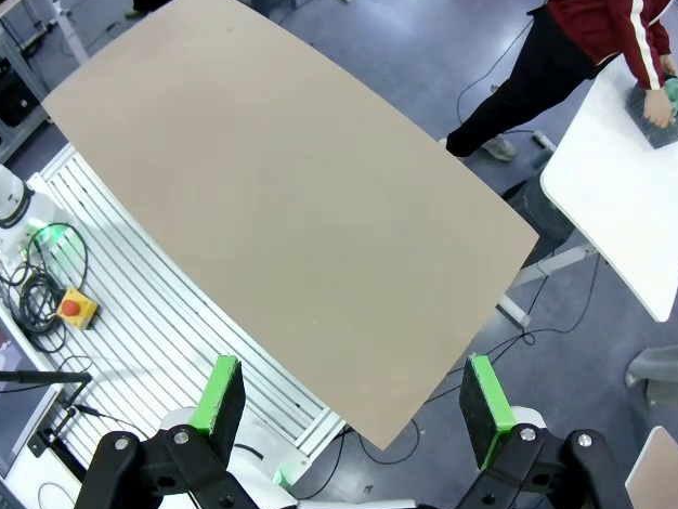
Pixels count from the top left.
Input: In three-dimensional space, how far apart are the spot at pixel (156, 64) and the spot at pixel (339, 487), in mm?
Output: Just about 1657 millimetres.
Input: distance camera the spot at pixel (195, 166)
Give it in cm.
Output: It's about 78.8 centimetres away.
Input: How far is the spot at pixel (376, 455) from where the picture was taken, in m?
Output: I'd estimate 1.508 metres.
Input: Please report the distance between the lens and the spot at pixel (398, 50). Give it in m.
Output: Estimated at 2.072 metres.
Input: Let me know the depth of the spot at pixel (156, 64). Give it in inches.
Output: It's about 33.5 inches away.
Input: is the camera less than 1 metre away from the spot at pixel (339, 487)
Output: Nope
